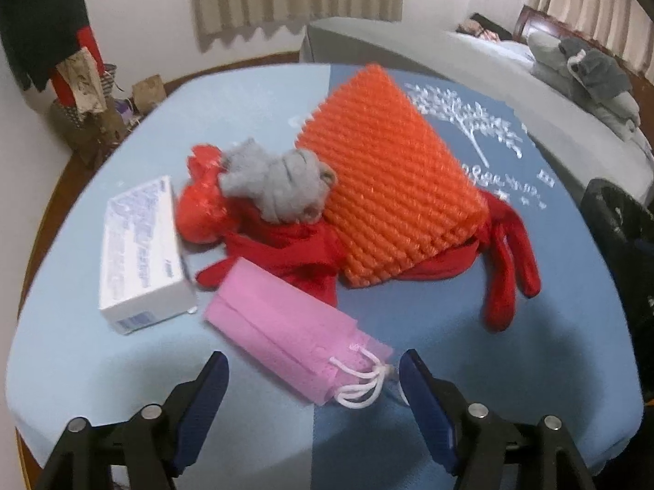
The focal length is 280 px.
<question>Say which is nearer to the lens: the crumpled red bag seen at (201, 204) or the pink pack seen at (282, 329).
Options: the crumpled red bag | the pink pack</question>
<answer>the pink pack</answer>
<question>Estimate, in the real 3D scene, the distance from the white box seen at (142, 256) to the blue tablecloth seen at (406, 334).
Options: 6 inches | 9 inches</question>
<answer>6 inches</answer>
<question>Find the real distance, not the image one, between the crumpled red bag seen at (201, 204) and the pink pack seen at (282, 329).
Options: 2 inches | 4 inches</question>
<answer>4 inches</answer>
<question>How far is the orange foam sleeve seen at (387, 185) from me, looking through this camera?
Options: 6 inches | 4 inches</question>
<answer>6 inches</answer>
